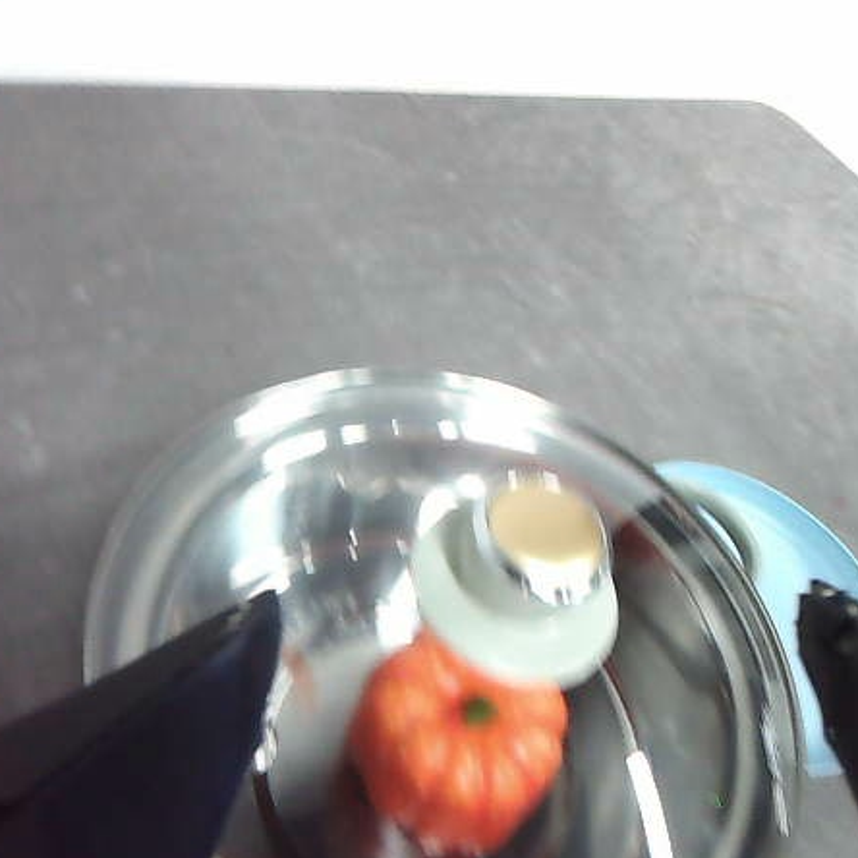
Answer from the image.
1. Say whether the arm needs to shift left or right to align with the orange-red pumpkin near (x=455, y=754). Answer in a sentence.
To bring the tool in line with the orange-red pumpkin near (x=455, y=754), nudge it left.
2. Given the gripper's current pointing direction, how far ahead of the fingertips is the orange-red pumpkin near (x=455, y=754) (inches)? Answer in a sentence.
The remaining forward travel before the fingers are even with the orange-red pumpkin near (x=455, y=754) is 5.2 in.
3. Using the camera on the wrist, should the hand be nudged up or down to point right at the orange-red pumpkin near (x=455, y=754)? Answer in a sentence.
To line up on the orange-red pumpkin near (x=455, y=754), the camera view shows the gripper should go down.
